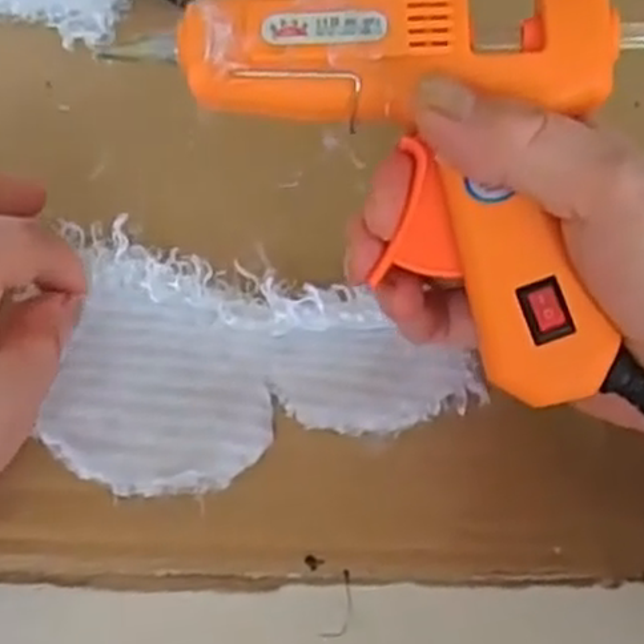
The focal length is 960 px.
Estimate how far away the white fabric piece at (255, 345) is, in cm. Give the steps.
Opposite edges: (62, 230), (477, 362)
True size ≈ 13.8 cm
Size in the image = sqrt((477 - 62)^2 + (362 - 230)^2) = 435 px
Distance = focal length * true size / size in the image = 960 * 13.8 / 435 = 30.5 cm
